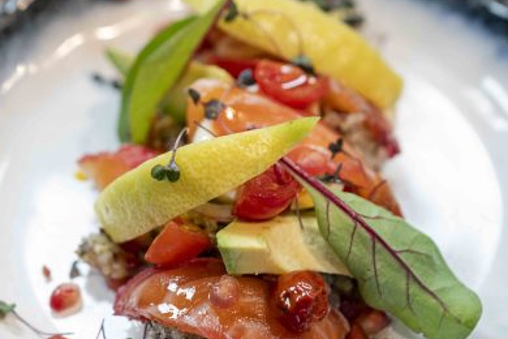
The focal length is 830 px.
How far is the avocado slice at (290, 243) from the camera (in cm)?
22.5
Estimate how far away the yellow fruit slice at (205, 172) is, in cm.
22.3
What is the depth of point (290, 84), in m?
0.274
